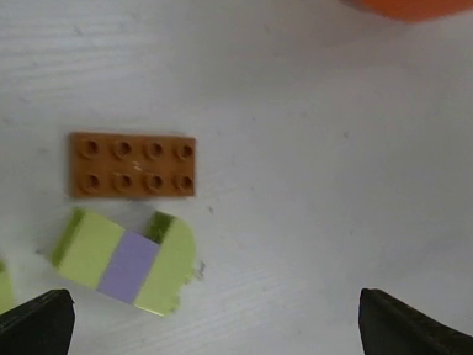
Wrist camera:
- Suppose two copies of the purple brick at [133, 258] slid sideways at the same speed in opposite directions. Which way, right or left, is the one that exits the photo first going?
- left
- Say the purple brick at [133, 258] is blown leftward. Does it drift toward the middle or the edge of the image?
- the edge
